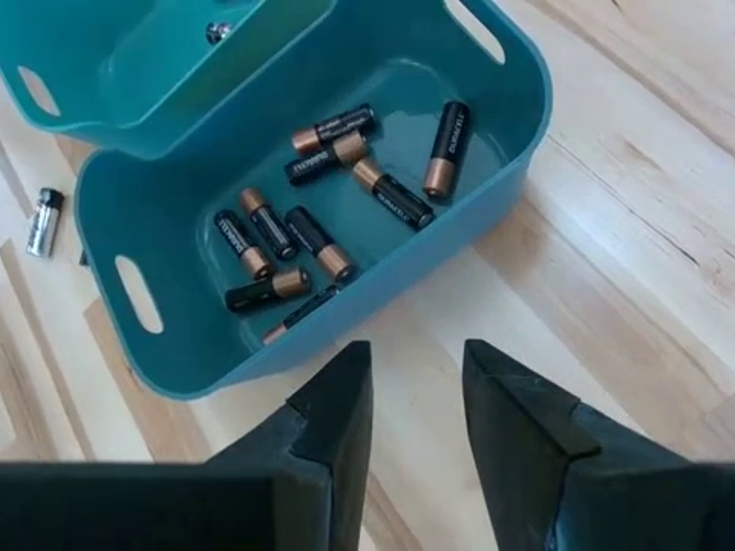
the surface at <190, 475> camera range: 1.4 inches
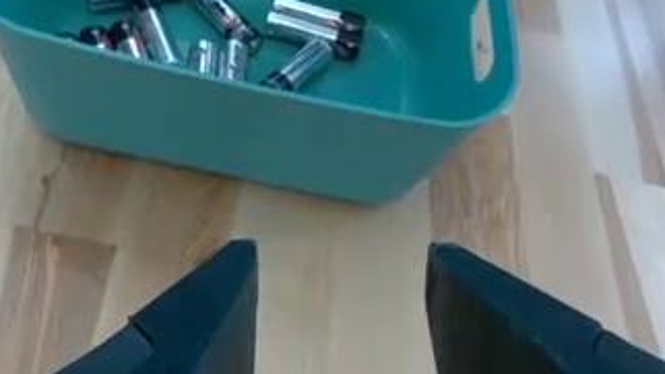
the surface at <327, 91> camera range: 13.0 inches
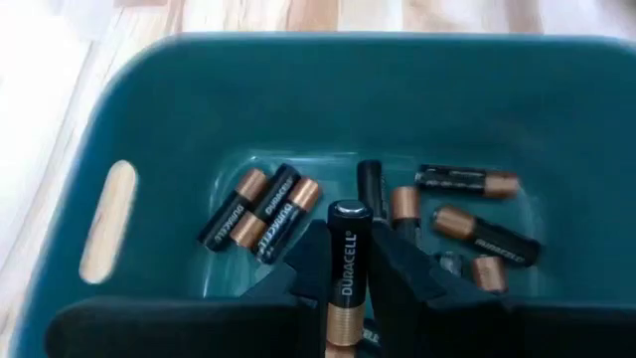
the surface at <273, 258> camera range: 6.4 inches
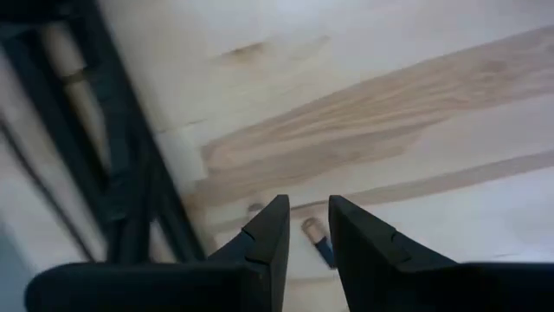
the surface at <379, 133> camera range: 8.6 inches
